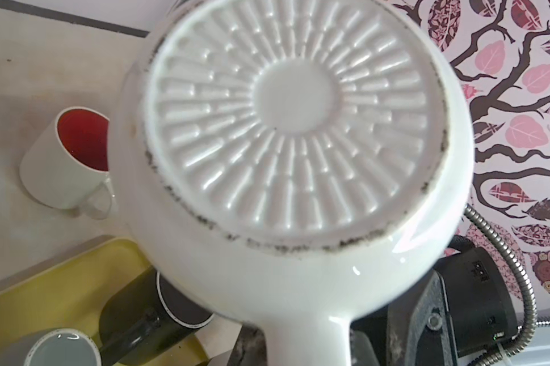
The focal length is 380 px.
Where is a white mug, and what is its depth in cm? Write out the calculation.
Pixel: (63, 165)
Opposite edges: (61, 112), (68, 208)
Size in the image = √((68 - 61)² + (208 - 112)²) = 96 px
Real size ≈ 10.2 cm
Depth = focal length × real size / size in the image = 380 × 10.2 / 96 = 40.4 cm
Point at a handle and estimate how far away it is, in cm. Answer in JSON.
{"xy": [309, 361], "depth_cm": 7.0}
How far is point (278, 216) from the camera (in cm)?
7.3
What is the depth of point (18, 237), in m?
0.39
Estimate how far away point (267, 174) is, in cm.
7.8
